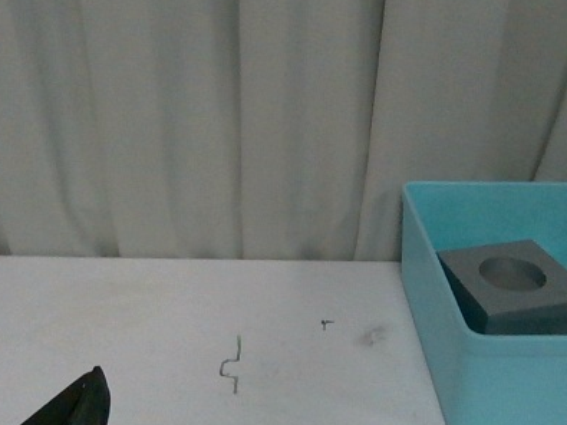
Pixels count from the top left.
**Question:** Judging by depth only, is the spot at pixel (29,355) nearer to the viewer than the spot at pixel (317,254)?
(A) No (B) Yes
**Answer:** (B) Yes

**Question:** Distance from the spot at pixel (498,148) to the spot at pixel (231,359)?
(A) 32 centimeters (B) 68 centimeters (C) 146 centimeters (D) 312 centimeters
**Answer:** (A) 32 centimeters

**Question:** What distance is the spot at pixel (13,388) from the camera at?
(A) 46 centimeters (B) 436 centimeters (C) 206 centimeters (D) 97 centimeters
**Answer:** (A) 46 centimeters

